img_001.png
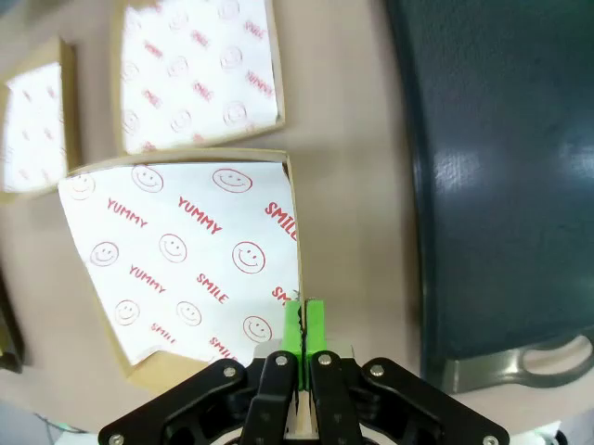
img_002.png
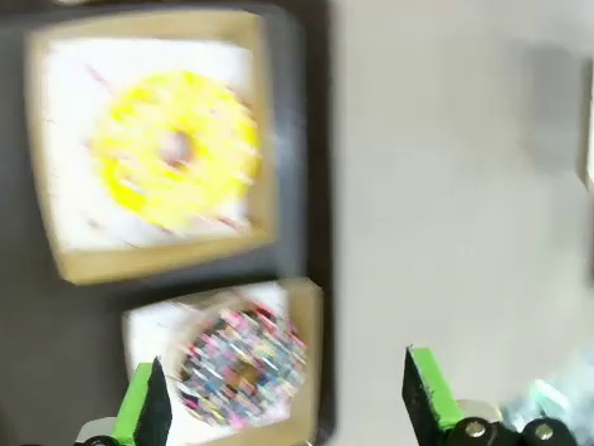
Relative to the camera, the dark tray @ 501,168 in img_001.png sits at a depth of 8.5 in.
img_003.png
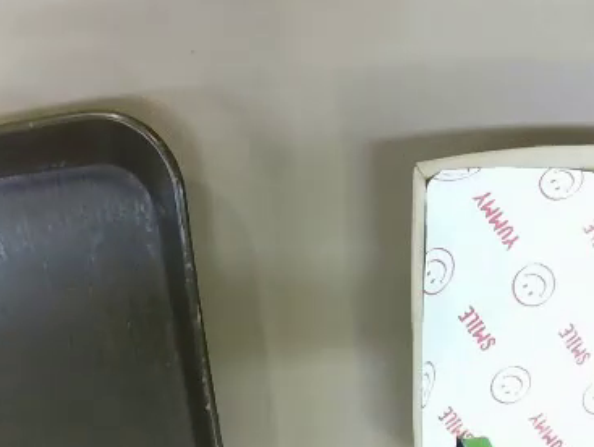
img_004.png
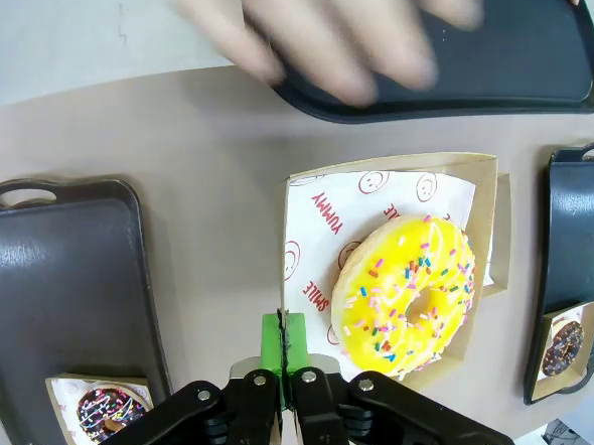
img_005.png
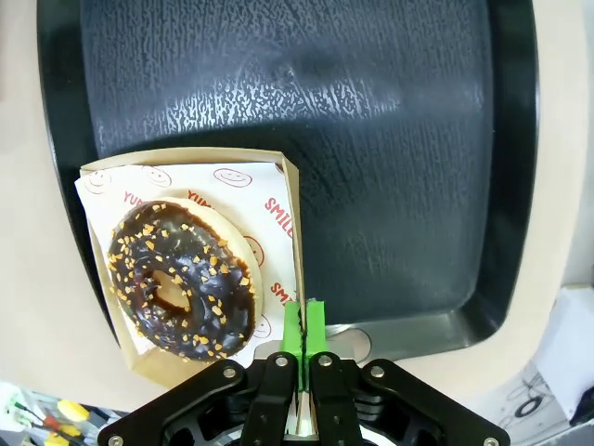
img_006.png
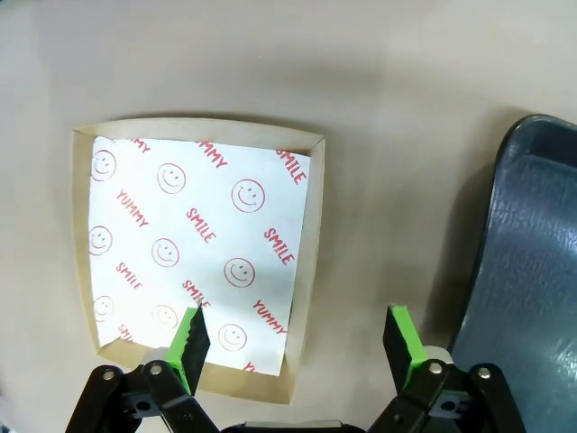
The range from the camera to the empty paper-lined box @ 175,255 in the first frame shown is 6.0 in.
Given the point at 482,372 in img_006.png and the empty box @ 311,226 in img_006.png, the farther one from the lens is the empty box @ 311,226 in img_006.png.
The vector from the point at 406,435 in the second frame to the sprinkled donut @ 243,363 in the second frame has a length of 10.5 in.
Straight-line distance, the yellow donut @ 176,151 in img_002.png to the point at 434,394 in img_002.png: 7.7 in.
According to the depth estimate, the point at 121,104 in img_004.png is 13.0 in from the camera.
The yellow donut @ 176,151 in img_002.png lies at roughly 9.9 in from the camera.
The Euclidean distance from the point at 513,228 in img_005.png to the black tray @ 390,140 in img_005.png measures 3.9 in.
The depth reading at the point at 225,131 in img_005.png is 7.2 in.
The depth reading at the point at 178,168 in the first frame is 5.2 in.
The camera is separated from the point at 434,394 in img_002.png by 4.4 in.
